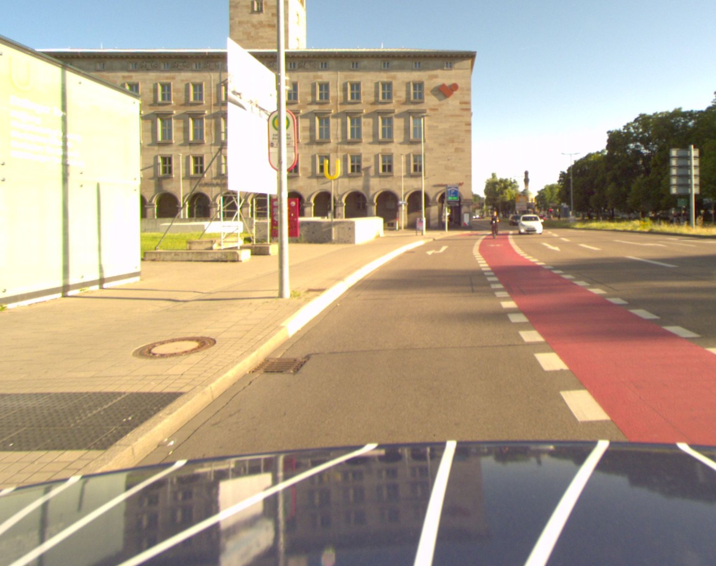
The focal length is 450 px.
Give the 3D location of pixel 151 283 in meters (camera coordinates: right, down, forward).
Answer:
(-4.57, -0.09, 11.84)

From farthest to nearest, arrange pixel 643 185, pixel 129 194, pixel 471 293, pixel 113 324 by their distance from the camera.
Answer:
pixel 643 185, pixel 129 194, pixel 471 293, pixel 113 324

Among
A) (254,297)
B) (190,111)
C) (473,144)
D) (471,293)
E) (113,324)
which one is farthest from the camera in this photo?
(190,111)

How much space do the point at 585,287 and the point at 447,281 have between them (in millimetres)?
3137

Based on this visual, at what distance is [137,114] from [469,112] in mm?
43401

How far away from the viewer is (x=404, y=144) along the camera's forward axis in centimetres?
4965

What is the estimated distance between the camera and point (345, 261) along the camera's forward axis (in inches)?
605

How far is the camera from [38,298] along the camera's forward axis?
8988 millimetres

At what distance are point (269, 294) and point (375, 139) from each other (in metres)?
43.9

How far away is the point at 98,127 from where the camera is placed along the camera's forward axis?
9.91m

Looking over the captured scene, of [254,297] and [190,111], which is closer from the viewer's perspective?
[254,297]

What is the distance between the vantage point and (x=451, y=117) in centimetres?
4766

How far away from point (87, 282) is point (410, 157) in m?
43.6

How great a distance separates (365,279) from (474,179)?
40.5 metres

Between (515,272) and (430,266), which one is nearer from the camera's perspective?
(515,272)

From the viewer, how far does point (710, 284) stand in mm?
7912

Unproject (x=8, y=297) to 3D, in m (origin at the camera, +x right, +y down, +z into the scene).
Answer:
(-5.27, 0.12, 8.49)

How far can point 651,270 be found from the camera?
1011cm

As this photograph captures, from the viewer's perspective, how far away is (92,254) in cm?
1004

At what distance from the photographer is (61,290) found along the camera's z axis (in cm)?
945

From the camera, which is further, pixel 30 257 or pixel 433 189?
pixel 433 189

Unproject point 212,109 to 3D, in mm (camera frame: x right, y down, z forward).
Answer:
(-15777, -19660, 53111)

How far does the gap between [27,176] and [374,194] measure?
44.1 m
